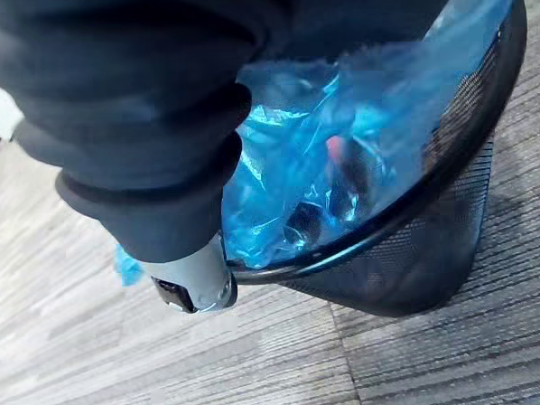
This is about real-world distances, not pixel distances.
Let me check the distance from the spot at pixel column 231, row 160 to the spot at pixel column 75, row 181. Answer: 1.5 inches
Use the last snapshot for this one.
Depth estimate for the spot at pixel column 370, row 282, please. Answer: 8.5 inches
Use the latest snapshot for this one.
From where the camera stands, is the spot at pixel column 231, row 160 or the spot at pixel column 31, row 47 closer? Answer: the spot at pixel column 31, row 47
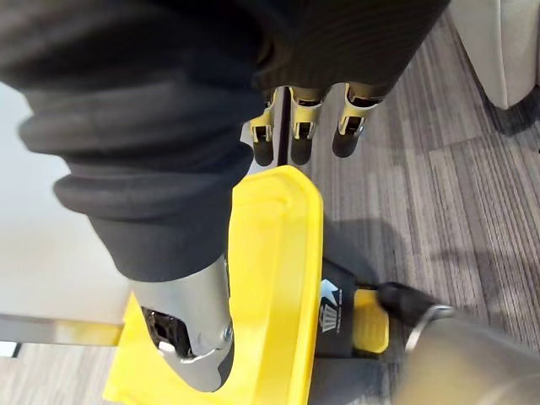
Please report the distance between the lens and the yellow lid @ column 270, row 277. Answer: 10.9 inches
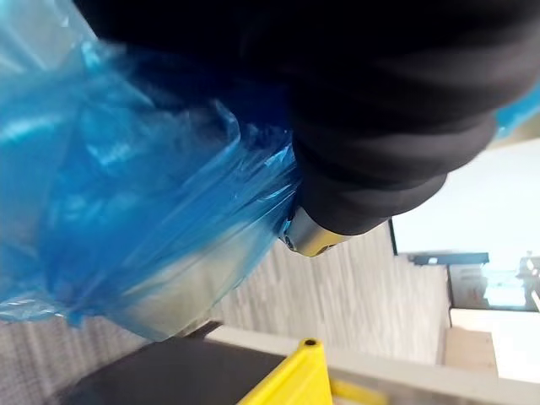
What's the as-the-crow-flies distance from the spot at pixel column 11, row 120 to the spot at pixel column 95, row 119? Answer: 1.3 inches
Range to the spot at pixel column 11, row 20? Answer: 3.8 inches
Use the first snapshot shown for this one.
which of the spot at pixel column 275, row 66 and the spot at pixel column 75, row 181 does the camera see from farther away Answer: the spot at pixel column 275, row 66
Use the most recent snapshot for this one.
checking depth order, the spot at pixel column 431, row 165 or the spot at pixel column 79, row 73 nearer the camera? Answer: the spot at pixel column 431, row 165
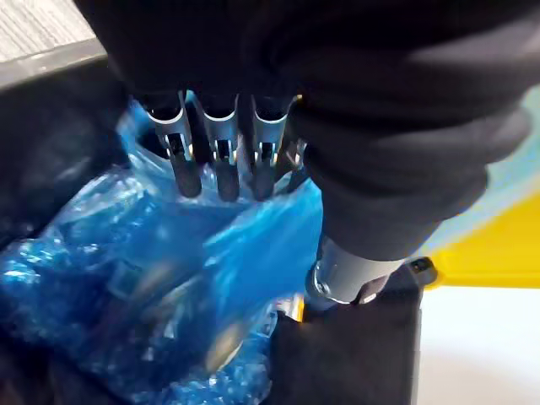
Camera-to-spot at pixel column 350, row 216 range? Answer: 2.6 inches
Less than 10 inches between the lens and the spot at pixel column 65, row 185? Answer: yes
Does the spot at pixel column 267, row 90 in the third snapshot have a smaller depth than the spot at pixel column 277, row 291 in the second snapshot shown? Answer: yes
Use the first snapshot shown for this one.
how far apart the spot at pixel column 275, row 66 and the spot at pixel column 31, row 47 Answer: 3.3 inches
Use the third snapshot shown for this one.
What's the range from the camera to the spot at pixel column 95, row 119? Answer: 4.0 inches
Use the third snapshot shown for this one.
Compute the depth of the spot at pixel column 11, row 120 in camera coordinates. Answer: 4.0 inches
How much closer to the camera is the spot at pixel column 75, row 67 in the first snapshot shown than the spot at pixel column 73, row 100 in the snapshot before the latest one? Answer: 2.4 inches
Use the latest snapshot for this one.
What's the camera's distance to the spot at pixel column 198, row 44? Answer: 2.5 inches
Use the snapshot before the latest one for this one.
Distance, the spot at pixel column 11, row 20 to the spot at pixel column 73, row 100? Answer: 1.6 inches
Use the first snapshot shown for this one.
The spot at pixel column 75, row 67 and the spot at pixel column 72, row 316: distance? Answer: 36.7 inches
